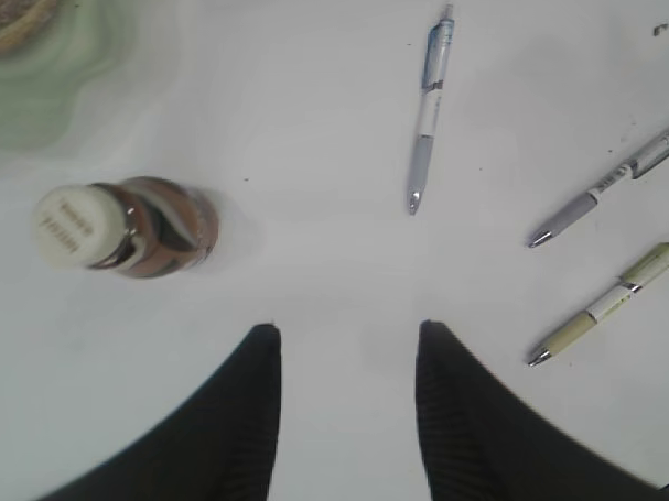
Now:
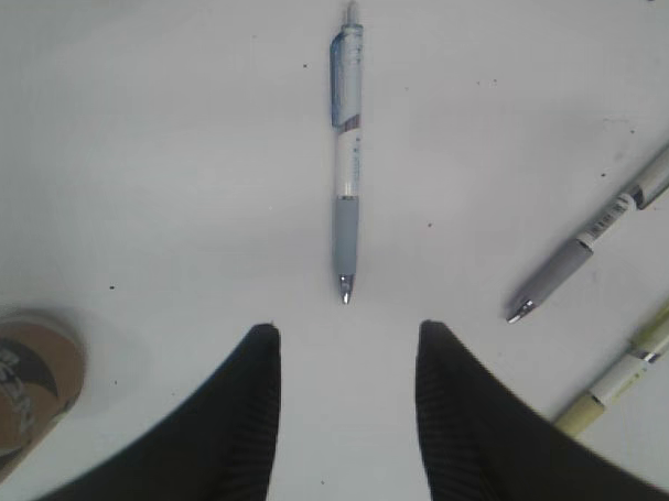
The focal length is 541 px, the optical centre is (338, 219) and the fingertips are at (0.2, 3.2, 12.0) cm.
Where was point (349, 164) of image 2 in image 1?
[430, 114]
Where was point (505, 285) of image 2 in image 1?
[530, 221]
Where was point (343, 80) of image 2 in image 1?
[434, 57]
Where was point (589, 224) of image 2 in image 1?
[598, 182]
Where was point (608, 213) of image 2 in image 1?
[612, 176]
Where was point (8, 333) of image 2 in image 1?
[170, 193]
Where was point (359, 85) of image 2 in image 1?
[446, 60]
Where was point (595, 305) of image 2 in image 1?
[596, 245]
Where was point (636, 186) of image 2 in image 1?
[634, 160]
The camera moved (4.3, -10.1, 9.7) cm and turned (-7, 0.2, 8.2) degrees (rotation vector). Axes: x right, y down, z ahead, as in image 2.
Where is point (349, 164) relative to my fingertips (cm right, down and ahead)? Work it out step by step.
In image 1: (430, 114)
Lens distortion: small
Without the rotation = (430, 114) rotated by (7, -0.2, -8.2) degrees = (410, 31)
Shift in y = 31 − 164 = -133 px
Pixels from centre = 31 − 219 = -188 px
Depth = (focal length × move down − pixels from centre × move ahead) ÷ shift = (541 × (-10.1) − (-188) × 9.7) ÷ (-133) = (-5464.1 − (-1823.6)) ÷ (-133) = -3640.5 ÷ (-133) = 27.4 cm
Right of the camera = (x − centre x) × depth ÷ focal length = (349 − 338) × 27.4 ÷ 541 = 0.6 cm
Down from the camera = (y − centre y) × depth ÷ focal length = (164 − 219) × 27.4 ÷ 541 = -2.8 cm
Offset = (right, down, depth) − fingertips = (0.6, -2.8, 27.4) − (0.2, 3.2, 12.0) = (0.4, -6.0, 15.4) cm
Between the fingers? no
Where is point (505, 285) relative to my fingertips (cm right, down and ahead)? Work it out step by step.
In image 1: (530, 221)
Lens distortion: small
Without the rotation = (530, 221) rotated by (7, -0.2, -8.2) degrees = (523, 127)
Shift in y = 127 − 285 = -158 px
Pixels from centre = 127 − 219 = -92 px
Depth = (focal length × move down − pixels from centre × move ahead) ÷ shift = (541 × (-10.1) − (-92) × 9.7) ÷ (-158) = (-5464.1 − (-892.4)) ÷ (-158) = -4571.7 ÷ (-158) = 28.9 cm
Right of the camera = (x − centre x) × depth ÷ focal length = (505 − 338) × 28.9 ÷ 541 = 8.9 cm
Down from the camera = (y − centre y) × depth ÷ focal length = (285 − 219) × 28.9 ÷ 541 = 3.5 cm
Offset = (right, down, depth) − fingertips = (8.9, 3.5, 28.9) − (0.2, 3.2, 12.0) = (8.7, 0.3, 16.9) cm
Between the fingers? no
